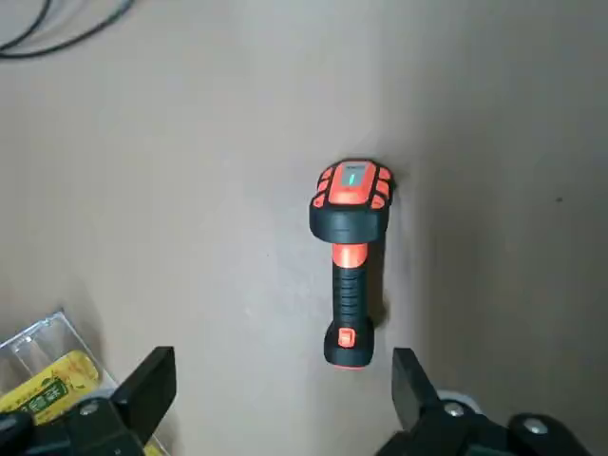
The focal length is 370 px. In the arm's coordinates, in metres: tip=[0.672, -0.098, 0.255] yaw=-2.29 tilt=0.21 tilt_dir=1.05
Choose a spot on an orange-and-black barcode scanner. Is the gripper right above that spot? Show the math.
Orange-and-black barcode scanner: at (350, 256)
Where the gripper would land: (340, 255)
Gap right in the picture ~ 0.008 m
Gap up in the picture ~ -0.001 m
Picture right, in the arm's axes = (cos(yaw), sin(yaw)) = (cos(-2.29), sin(-2.29)) = (-0.659, -0.752)
Picture up, in the arm's axes = (-sin(yaw), cos(yaw)) = (0.752, -0.659)
Move = gap right * picture right + gap up * picture up = 0.008 * (-0.659, -0.752) + (-0.001) * (0.752, -0.659) = (-0.006, -0.005) m
Goal = tip + move = (0.672, -0.098) + (-0.006, -0.005) = (0.666, -0.103) m
Distance to move = sqrt((-0.006)**2 + (-0.005)**2) = 0.008 m
Lined up (within 0.02 m)? 0.008 < 0.02, so yes
